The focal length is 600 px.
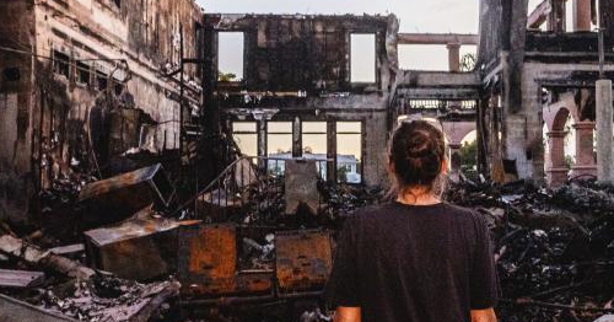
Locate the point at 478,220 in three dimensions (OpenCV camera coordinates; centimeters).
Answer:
(59, 21, 201)

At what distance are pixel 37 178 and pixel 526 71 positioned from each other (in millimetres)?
13850

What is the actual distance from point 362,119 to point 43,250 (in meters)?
18.2

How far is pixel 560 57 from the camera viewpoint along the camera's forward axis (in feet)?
60.3

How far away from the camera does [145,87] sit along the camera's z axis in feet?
62.8

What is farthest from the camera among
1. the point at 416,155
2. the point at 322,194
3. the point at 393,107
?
the point at 393,107

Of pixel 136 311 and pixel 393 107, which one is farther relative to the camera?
pixel 393 107

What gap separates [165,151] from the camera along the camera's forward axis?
41.5 feet

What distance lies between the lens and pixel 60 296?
24.4 ft

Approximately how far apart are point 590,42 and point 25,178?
16487 millimetres

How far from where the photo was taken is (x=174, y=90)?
884 inches

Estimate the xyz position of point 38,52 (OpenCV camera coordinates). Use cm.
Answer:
(-475, -198, 1195)

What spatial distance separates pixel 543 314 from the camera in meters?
5.94

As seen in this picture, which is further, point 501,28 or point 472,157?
point 472,157

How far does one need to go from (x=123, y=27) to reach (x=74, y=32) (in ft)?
10.6

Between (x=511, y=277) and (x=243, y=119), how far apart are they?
66.8 feet

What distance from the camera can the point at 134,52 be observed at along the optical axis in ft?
58.1

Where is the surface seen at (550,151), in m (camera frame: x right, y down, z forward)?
(9.17, -0.34, 21.40)

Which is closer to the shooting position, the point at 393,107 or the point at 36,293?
the point at 36,293

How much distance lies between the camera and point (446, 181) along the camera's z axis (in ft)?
6.92

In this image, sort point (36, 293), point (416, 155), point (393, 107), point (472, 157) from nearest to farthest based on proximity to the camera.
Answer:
point (416, 155) → point (36, 293) → point (393, 107) → point (472, 157)

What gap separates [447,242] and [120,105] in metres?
15.0

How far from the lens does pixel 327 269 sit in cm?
629
